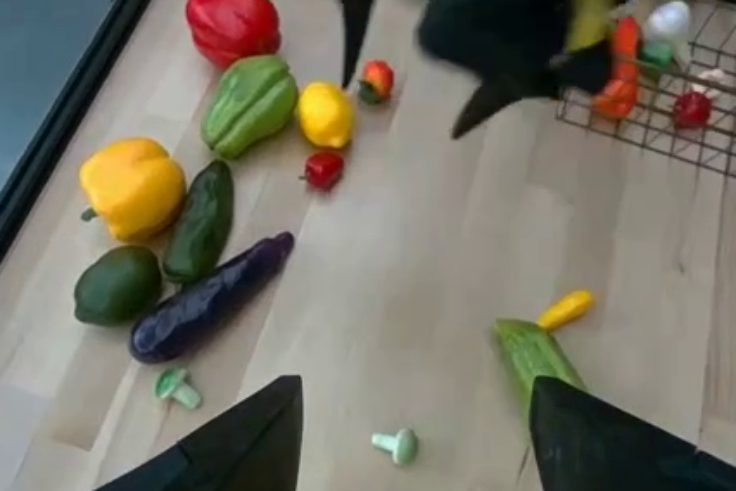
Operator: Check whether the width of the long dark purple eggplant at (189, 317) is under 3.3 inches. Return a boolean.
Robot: true
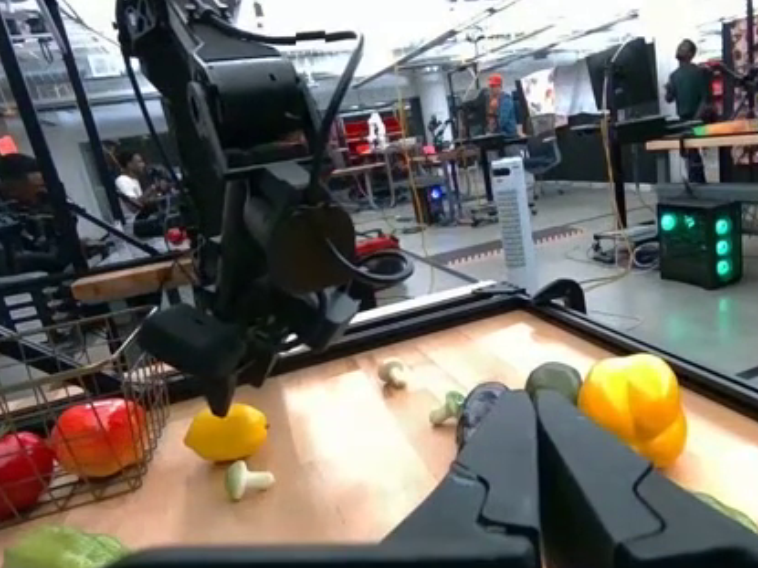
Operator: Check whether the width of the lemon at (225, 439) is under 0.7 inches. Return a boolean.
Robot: false
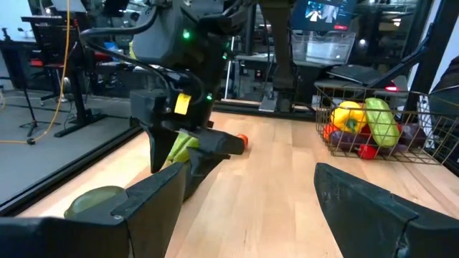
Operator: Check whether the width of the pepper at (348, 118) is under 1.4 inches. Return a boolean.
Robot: false
